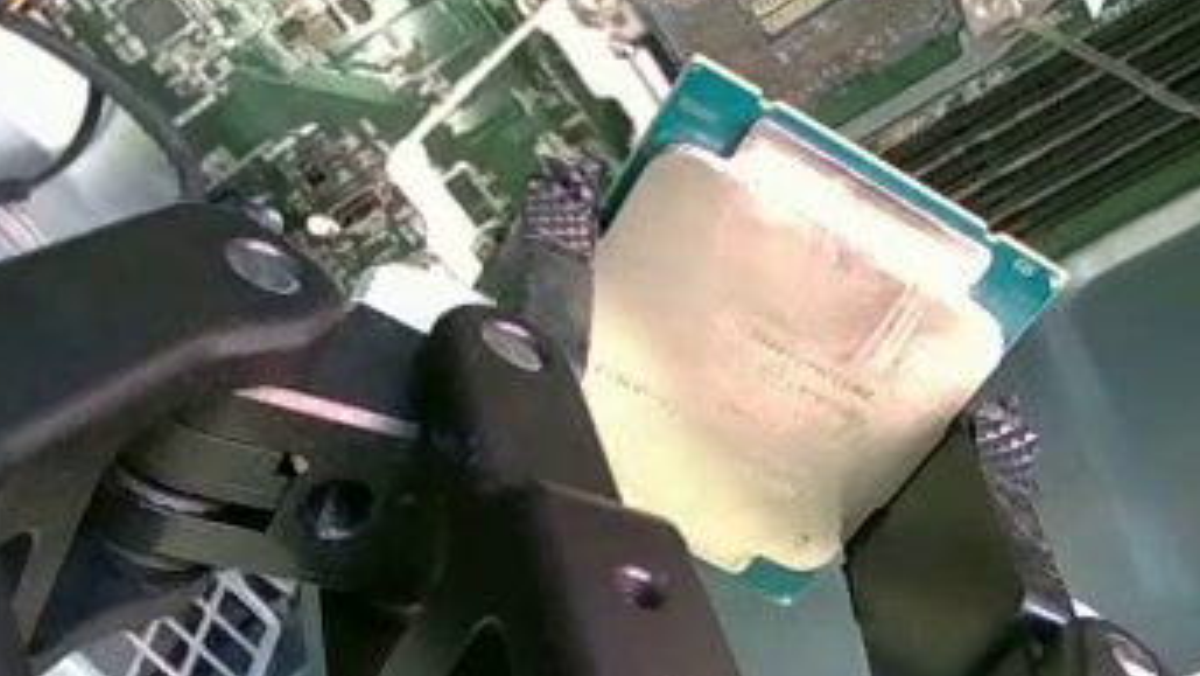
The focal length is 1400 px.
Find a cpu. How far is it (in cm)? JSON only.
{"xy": [806, 359], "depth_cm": 14.3}
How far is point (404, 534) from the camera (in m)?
0.108
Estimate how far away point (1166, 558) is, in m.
0.250
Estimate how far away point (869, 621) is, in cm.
15.1
